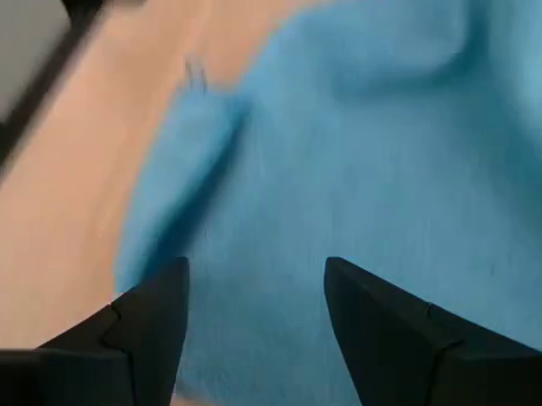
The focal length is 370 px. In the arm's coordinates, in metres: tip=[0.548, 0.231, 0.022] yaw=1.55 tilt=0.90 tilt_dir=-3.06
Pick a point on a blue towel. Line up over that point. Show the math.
Blue towel: pixel (392, 152)
Where the gripper would land: (269, 297)
Gap right in the picture ~ 0.054 m
Gap up in the picture ~ 0.057 m
Picture right, in the arm's axes = (cos(yaw), sin(yaw)) = (cos(1.55), sin(1.55)) = (0.021, 1.000)
Picture up, in the arm's axes = (-sin(yaw), cos(yaw)) = (-1.000, 0.021)
Move = gap right * picture right + gap up * picture up = 0.054 * (0.021, 1.000) + 0.057 * (-1.000, 0.021) = (-0.056, 0.055) m
New position = tip + move = (0.548, 0.231) + (-0.056, 0.055) = (0.492, 0.286) m
Length of the move = sqrt((-0.056)**2 + 0.055**2) = 0.078 m
Already lined up (within 0.02 m)? 0.078 >= 0.02, so no
